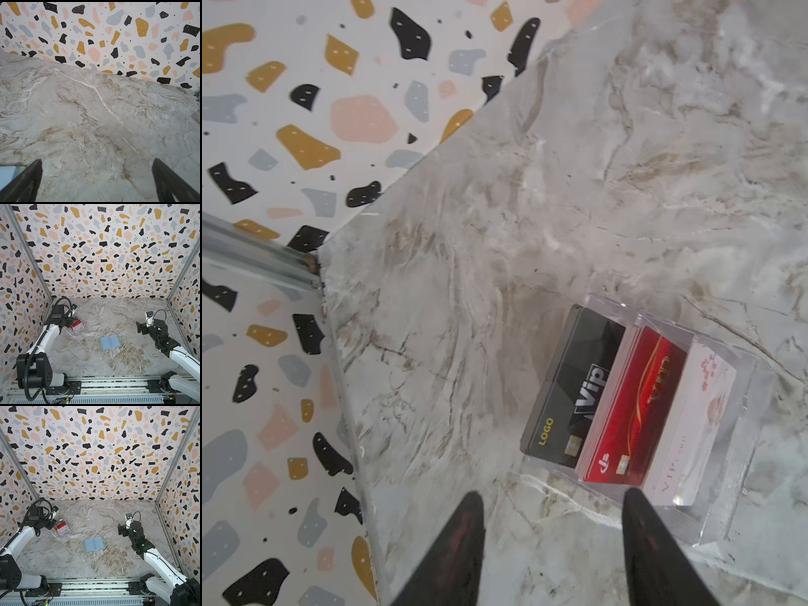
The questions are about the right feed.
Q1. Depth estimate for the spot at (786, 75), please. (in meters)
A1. 0.239

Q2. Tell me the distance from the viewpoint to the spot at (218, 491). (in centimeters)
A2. 31.3

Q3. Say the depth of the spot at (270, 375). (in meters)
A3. 0.399

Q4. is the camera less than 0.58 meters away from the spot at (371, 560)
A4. Yes.

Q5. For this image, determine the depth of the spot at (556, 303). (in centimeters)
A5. 28.6

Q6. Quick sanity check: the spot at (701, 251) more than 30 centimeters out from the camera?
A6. No.

